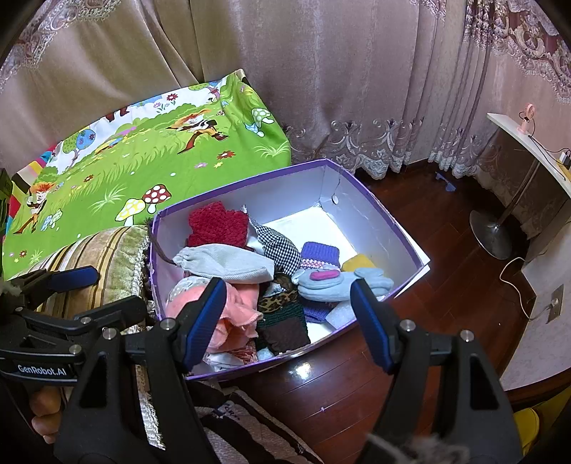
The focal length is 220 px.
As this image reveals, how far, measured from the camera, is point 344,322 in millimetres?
258

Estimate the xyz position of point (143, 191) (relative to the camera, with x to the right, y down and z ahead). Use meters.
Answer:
(-0.262, -0.057, 0.335)

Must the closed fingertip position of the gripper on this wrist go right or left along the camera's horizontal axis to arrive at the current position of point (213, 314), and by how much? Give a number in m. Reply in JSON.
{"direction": "left", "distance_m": 0.037}

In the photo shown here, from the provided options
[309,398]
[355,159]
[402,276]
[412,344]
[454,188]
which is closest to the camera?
[412,344]

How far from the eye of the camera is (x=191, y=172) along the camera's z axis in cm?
36.4

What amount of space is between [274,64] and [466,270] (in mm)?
1308

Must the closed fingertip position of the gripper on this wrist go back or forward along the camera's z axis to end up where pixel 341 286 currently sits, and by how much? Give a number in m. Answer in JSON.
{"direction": "forward", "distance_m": 0.128}

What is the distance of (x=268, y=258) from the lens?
0.296 m

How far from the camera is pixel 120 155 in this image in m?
0.444

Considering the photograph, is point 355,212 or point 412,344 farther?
point 355,212

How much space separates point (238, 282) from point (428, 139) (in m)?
1.506

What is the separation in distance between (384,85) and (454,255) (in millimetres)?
934

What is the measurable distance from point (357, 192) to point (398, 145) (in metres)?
0.959

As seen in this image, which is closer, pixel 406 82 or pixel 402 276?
pixel 402 276

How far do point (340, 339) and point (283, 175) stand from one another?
676 millimetres

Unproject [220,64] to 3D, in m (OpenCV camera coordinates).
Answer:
(-0.243, -0.568, 0.611)

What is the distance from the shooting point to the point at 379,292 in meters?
0.244

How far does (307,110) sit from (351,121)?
203mm

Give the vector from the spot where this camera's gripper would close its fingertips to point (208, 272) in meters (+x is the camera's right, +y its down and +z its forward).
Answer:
(-0.090, 0.019, 0.102)

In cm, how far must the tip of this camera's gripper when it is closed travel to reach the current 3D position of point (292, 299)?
16.8

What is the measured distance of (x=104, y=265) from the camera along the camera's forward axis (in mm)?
170

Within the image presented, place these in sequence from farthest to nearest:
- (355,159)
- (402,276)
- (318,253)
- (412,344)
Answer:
(355,159) → (318,253) → (402,276) → (412,344)

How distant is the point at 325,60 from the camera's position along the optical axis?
2.084 feet

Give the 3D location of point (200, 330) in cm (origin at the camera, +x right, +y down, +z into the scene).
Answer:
(-3.6, 4.5, 7.8)

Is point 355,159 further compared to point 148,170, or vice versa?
point 355,159

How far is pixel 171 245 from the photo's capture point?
0.993 ft

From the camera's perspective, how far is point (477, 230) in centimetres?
100.5
